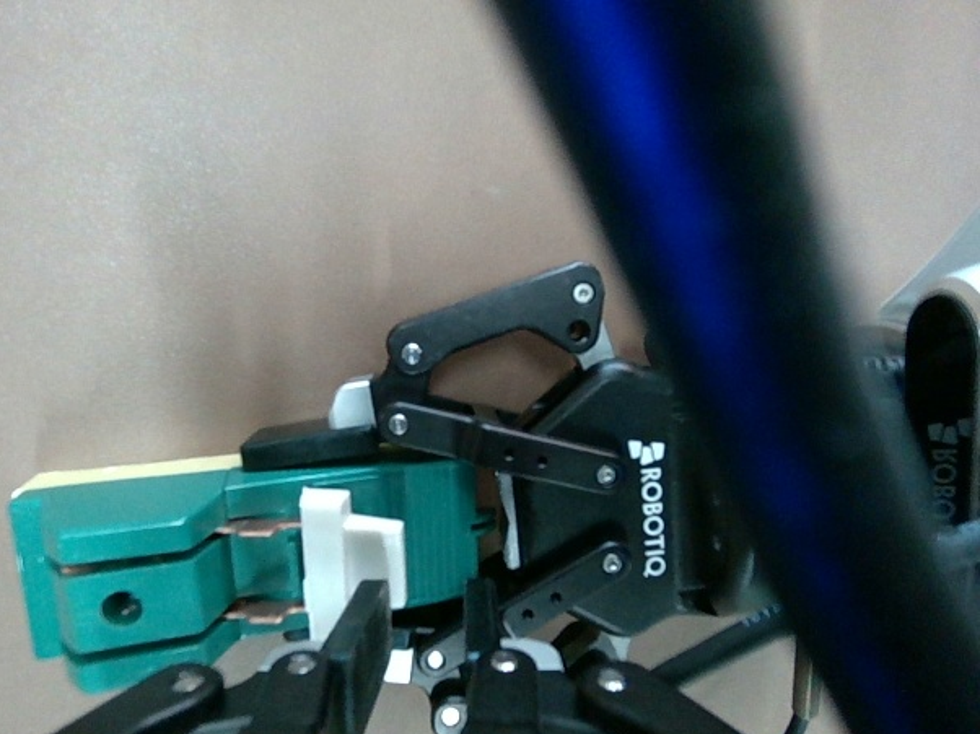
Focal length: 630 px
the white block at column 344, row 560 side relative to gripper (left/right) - Left
